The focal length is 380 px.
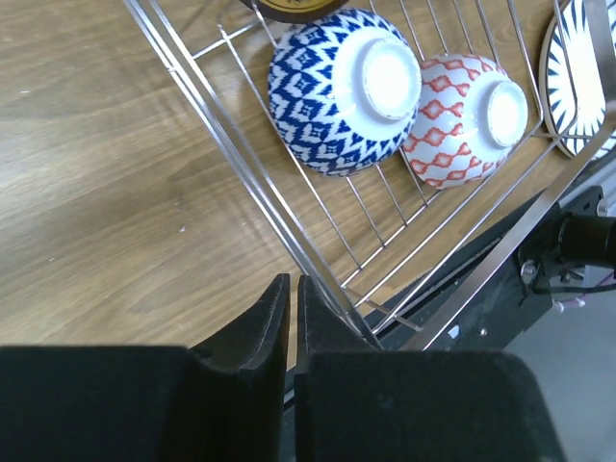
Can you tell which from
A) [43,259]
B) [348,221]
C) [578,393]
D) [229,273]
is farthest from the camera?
[578,393]

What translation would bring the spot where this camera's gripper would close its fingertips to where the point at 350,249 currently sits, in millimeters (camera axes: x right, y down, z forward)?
(40, -7, 170)

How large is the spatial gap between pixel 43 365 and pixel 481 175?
0.34 meters

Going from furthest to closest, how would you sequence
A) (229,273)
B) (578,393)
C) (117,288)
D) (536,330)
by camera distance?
(578,393) > (536,330) > (229,273) > (117,288)

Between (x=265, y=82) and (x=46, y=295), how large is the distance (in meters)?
0.20

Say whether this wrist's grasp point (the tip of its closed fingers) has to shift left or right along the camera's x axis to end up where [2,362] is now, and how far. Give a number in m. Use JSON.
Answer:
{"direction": "left", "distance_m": 0.022}

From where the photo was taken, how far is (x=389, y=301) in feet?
1.19

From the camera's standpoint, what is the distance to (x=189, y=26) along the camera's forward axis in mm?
248

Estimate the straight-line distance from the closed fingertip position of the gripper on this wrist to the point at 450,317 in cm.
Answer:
13.5

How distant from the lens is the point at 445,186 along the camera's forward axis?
33.0cm

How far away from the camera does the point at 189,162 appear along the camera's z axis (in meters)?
0.26

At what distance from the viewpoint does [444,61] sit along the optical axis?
29.8cm

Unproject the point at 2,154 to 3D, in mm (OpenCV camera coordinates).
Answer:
(-173, -45, 209)

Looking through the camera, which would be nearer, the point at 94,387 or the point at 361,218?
the point at 94,387

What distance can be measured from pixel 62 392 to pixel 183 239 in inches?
9.48

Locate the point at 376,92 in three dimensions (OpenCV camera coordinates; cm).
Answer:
(4.0, -8.7, 22.9)

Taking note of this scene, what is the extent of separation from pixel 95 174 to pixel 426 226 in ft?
0.94

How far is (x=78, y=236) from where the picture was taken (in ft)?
0.76

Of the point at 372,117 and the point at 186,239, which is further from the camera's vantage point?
the point at 186,239

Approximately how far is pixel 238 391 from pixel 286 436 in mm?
23

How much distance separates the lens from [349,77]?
0.736ft

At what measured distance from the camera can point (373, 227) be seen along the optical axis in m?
0.32

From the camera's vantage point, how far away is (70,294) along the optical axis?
0.23m

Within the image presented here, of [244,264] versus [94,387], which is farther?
[244,264]

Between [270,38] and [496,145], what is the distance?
0.614 feet

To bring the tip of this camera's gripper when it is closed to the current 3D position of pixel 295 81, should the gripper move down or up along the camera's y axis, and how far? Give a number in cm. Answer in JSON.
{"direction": "up", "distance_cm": 11.4}

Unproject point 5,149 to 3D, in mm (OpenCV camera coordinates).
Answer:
(-171, -48, 209)
